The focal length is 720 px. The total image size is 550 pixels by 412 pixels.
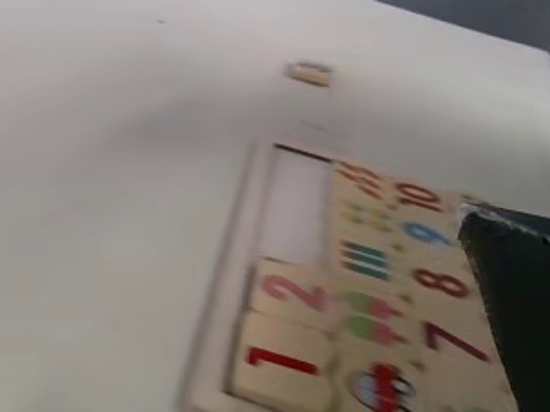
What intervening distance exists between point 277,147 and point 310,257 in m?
0.099

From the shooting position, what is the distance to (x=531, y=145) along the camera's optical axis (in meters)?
0.483

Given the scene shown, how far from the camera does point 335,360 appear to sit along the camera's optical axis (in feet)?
0.704

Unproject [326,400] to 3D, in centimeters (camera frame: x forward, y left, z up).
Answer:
(19.9, -1.3, -5.2)

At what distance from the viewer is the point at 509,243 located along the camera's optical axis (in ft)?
0.317

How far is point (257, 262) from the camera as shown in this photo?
0.818 ft

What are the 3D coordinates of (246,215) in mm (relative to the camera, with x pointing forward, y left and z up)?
(277, 11, -4)

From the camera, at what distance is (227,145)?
1.095ft

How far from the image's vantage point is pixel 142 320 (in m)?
0.206

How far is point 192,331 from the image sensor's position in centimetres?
20.9

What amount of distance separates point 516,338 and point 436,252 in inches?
8.02

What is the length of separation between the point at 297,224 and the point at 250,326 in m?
0.073

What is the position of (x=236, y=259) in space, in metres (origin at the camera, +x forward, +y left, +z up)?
(0.249, 0.014, -0.018)

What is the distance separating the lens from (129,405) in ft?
0.582

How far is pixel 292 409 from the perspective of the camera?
7.58 inches
